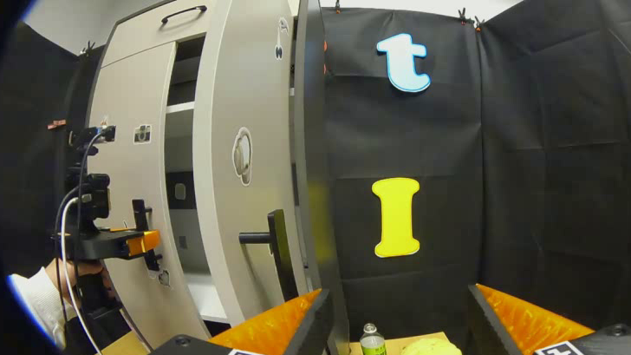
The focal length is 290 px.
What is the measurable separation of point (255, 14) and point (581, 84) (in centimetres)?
80.0

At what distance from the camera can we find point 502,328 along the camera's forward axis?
7.8 cm

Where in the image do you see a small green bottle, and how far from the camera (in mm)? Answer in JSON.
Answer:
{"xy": [374, 349], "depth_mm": 502}

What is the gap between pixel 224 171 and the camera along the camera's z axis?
18.7 cm

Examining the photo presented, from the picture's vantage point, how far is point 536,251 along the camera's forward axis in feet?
2.00

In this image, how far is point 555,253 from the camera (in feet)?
1.77

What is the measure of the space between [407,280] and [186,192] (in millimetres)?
759

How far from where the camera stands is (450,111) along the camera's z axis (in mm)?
867

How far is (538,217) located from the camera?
620mm

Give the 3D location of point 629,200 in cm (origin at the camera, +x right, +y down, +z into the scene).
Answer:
(68.3, 7.6, 31.8)

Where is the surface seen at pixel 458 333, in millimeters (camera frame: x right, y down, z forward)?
(506, 722, 841)

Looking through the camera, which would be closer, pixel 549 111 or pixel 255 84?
pixel 255 84

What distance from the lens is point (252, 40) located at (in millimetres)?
231

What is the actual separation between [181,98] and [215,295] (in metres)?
0.58

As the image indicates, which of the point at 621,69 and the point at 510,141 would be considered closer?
the point at 621,69

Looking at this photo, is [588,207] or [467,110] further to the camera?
[467,110]

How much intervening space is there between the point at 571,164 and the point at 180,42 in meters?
0.98

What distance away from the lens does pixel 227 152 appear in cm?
19.3
